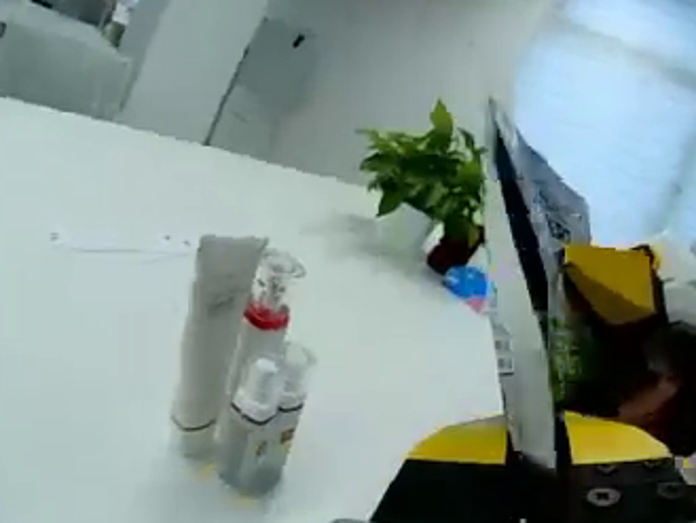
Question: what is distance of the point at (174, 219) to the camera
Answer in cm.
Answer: 72.1 cm

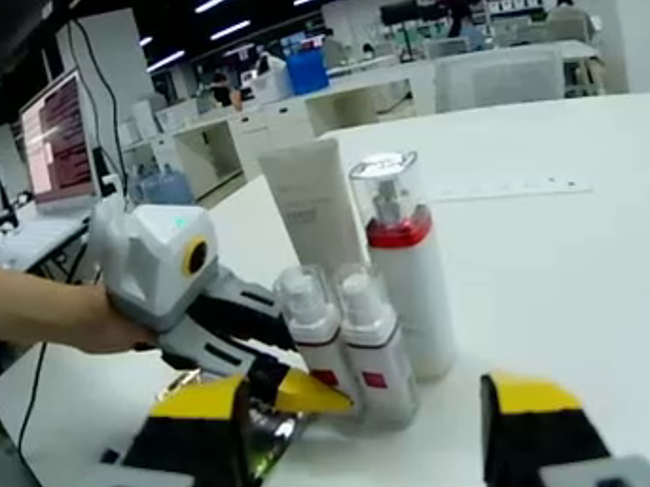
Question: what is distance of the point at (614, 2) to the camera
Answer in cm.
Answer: 159.9 cm

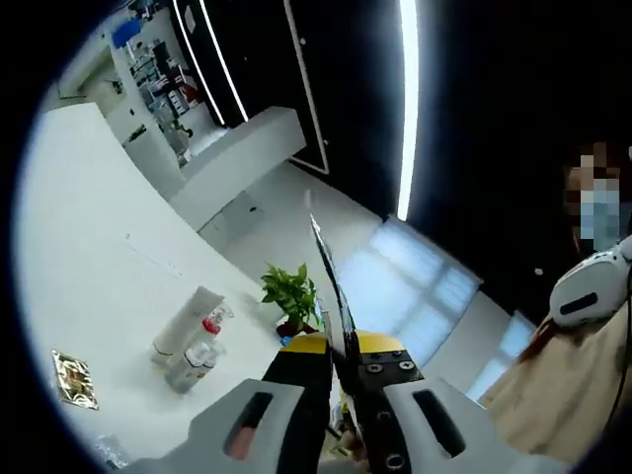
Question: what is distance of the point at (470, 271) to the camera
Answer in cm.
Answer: 234.0 cm

